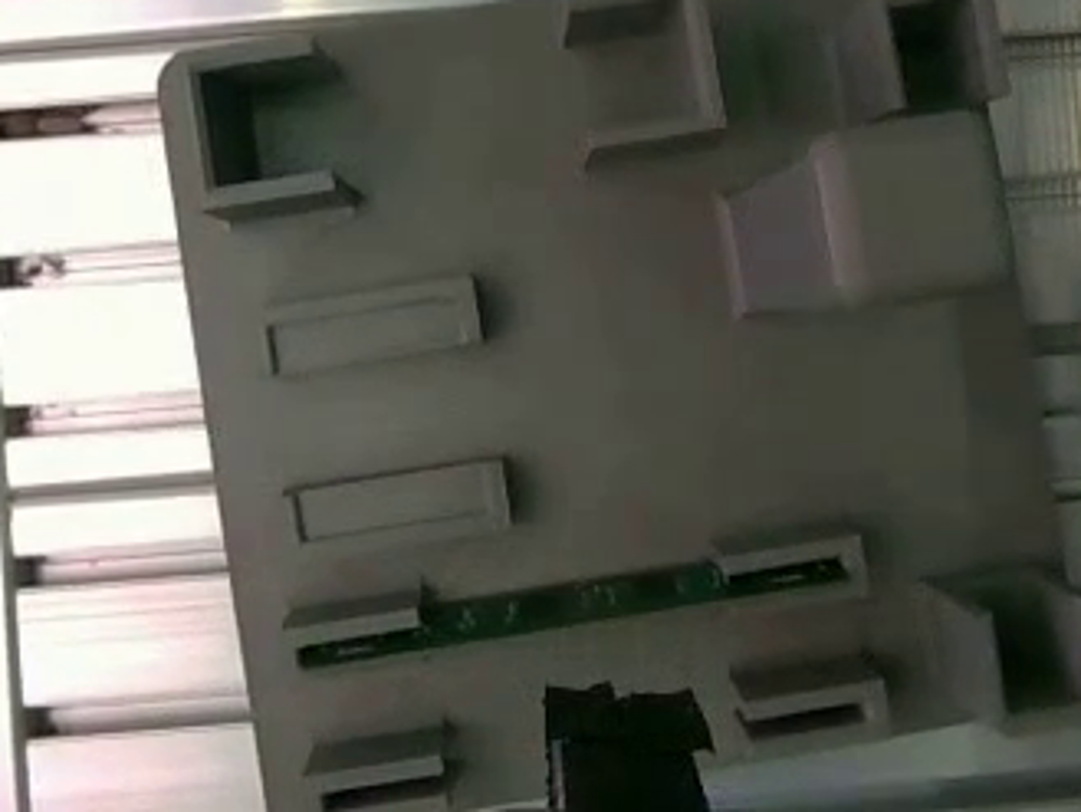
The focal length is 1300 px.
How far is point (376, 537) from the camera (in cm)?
32.8
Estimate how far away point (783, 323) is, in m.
0.34
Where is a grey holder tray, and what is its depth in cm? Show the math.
Position in the image: (616, 356)
Opposite edges: (214, 444), (1023, 321)
Apparent size = sqrt((1023 - 214)**2 + (444 - 321)**2) = 818 px
Real size ~ 21.5 cm
Distance from the camera = focal length * real size / apparent size = 1300 * 21.5 / 818 = 34.2 cm
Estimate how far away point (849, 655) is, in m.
0.34
